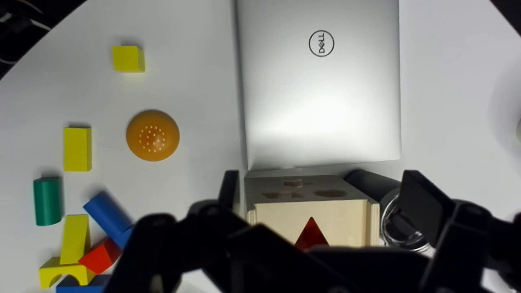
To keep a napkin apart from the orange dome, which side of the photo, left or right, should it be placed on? right
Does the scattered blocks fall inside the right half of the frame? no
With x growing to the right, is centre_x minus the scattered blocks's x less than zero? no
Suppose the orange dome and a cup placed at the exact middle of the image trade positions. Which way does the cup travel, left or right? left
